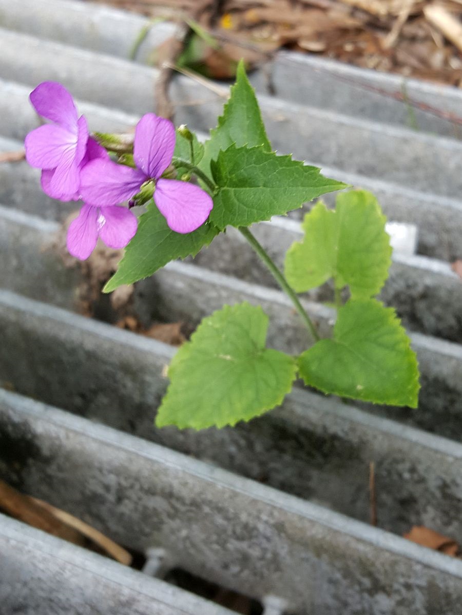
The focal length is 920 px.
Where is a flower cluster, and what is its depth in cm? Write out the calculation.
Pixel: (106, 175)
Edges: (36, 129), (194, 228)
Size in pixels = √((194 - 36)² + (228 - 129)²) = 186 px
Physical size ≈ 4.0 cm
Depth = focal length × physical size / size in pixels = 920 × 4.0 / 186 = 19.8 cm
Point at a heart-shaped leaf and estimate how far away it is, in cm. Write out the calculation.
Pixel: (226, 372)
Edges: (159, 426), (267, 329)
Size in pixels = √((267 - 159)² + (426 - 329)²) = 145 px
Physical size ≈ 4.0 cm
Depth = focal length × physical size / size in pixels = 920 × 4.0 / 145 = 25.4 cm
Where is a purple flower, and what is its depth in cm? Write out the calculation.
Pixel: (148, 168)
Edges: (94, 160), (211, 208)
Size in pixels = √((211 - 94)² + (208 - 160)²) = 126 px
Physical size ≈ 2.7 cm
Depth = focal length × physical size / size in pixels = 920 × 2.7 / 126 = 19.7 cm
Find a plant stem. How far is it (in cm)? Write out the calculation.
Pixel: (259, 252)
Edges: (181, 158), (318, 339)
Size in pixels = √((318 - 181)² + (339 - 158)²) = 227 px
Physical size ≈ 5.9 cm
Depth = focal length × physical size / size in pixels = 920 × 5.9 / 227 = 23.9 cm
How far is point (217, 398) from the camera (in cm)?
24.7
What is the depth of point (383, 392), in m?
0.239
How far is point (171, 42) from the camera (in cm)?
36.4
